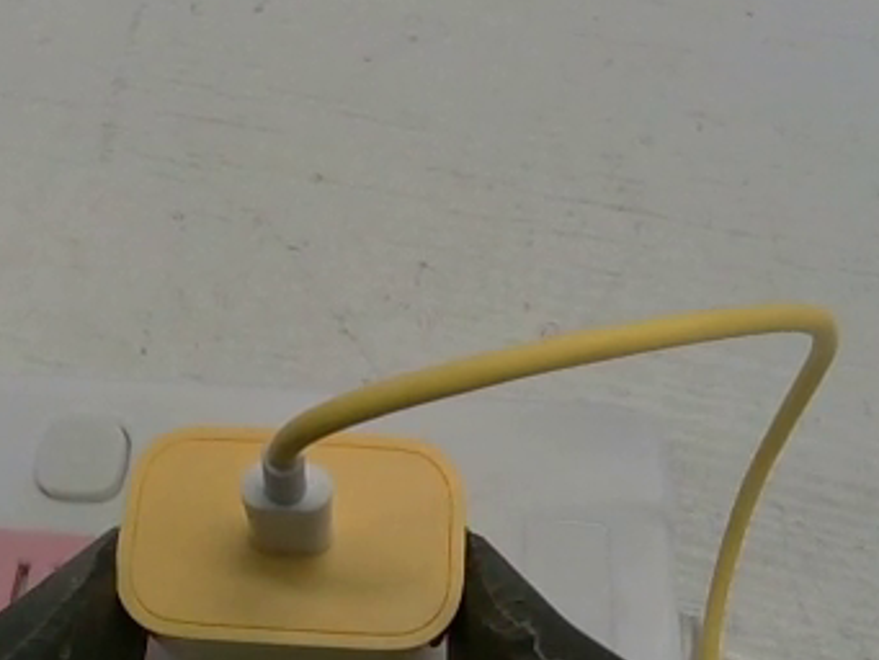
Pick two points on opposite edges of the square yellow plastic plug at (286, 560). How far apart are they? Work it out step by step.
Actual span ≈ 4.1 cm
Endpoints: (120, 550), (462, 572)
Apparent span = sqrt((462 - 120)^2 + (572 - 550)^2) = 343 px
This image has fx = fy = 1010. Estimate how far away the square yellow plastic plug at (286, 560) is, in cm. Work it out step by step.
Distance = focal length * actual span / apparent span = 1010 * 4.1 / 343 = 12.1 cm
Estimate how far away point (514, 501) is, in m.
0.186
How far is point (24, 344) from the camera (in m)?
0.207
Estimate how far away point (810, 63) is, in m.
0.240
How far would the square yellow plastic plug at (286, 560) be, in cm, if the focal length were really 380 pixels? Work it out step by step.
Distance = focal length * actual span / apparent span = 380 * 4.1 / 343 = 4.5 cm
